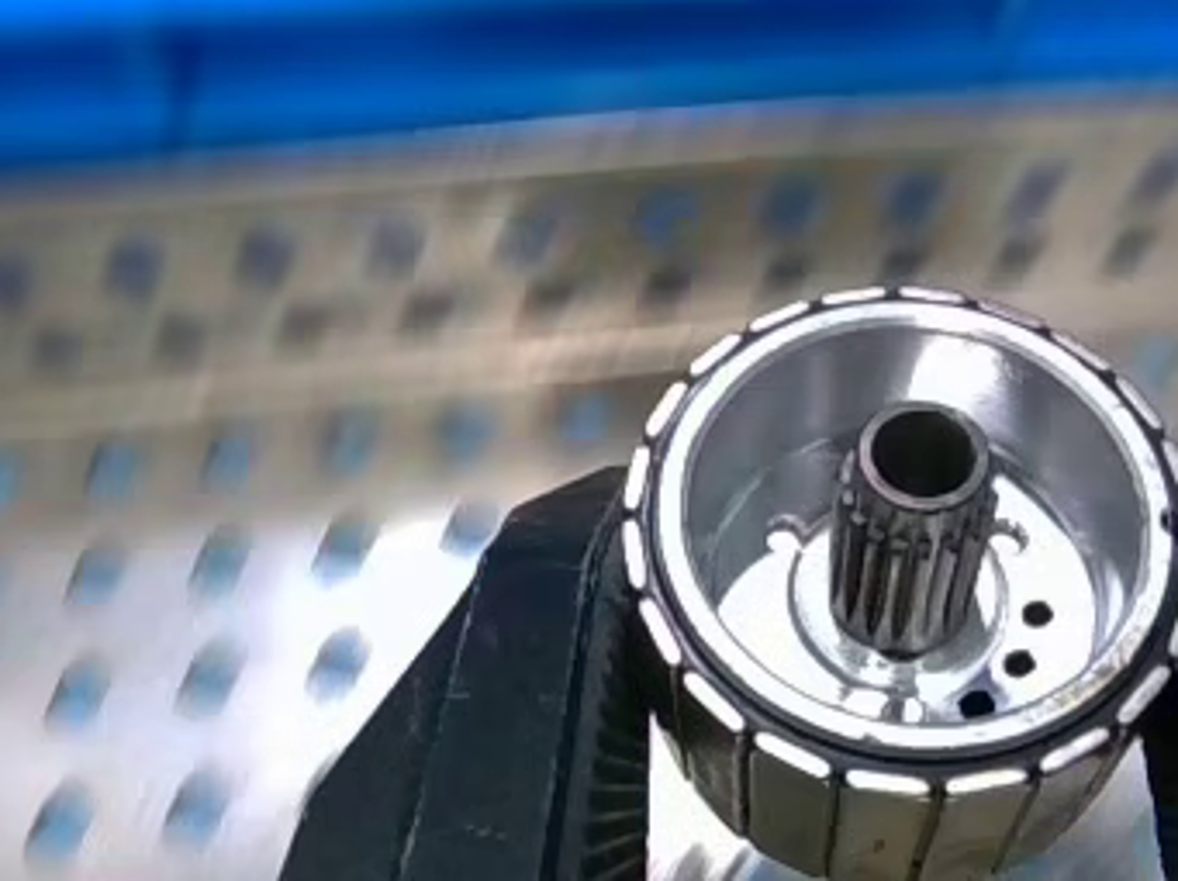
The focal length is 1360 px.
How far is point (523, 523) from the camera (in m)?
0.084
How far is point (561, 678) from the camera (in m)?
0.069
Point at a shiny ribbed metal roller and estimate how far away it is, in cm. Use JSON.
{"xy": [920, 547], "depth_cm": 7.6}
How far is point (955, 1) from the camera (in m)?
0.133
